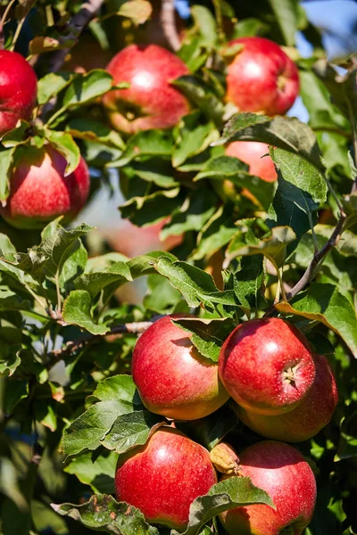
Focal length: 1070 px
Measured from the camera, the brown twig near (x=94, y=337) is 37.2 in away.
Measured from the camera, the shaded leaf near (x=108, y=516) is 29.8 in away.
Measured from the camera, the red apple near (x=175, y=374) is 30.6 in away.
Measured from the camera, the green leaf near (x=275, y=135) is 27.9 in away.
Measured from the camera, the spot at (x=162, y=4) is 47.5 in away.
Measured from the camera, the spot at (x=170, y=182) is 42.5 in away.
